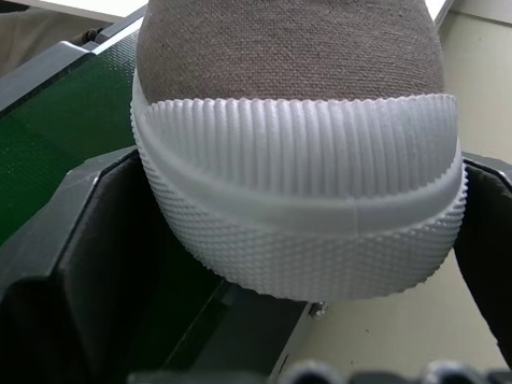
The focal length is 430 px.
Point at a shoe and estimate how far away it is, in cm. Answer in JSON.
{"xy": [294, 113], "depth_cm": 6.4}
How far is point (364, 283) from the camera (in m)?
0.07
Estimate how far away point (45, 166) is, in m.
0.11
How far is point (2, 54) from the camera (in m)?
0.59
